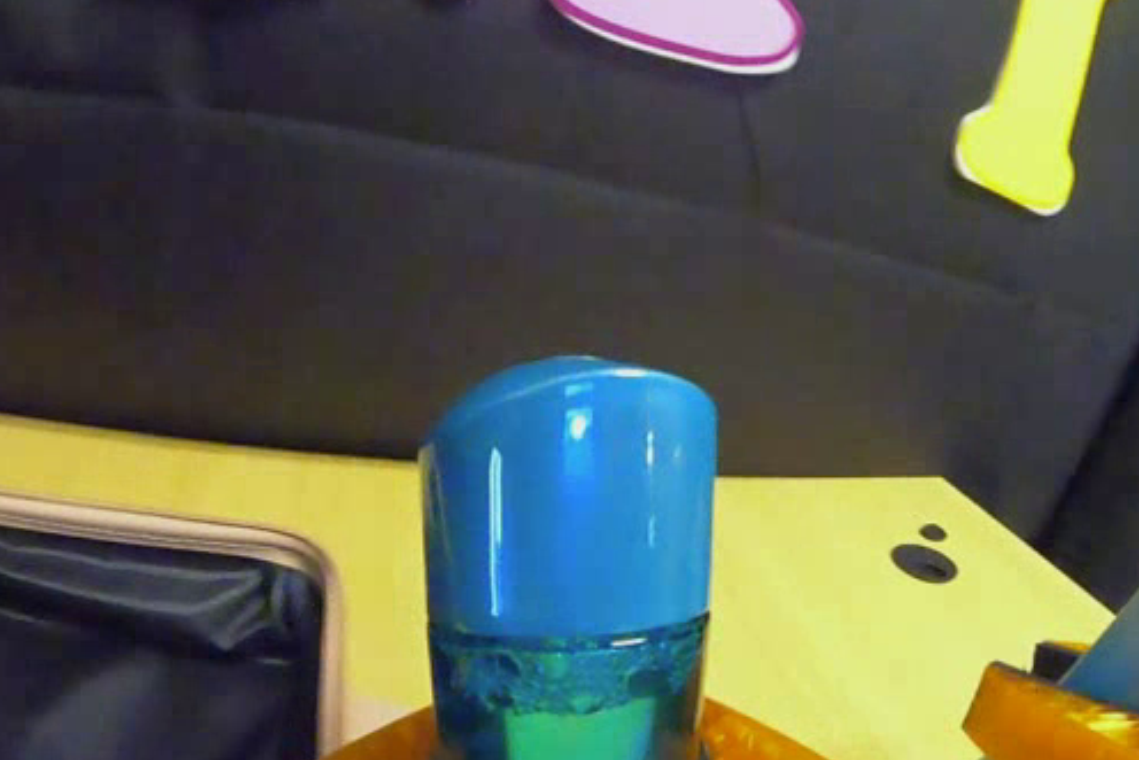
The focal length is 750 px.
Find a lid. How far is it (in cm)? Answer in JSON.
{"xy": [570, 453], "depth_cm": 9.1}
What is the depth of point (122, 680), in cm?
25.3
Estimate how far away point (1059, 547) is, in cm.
72.2
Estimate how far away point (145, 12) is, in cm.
27.5
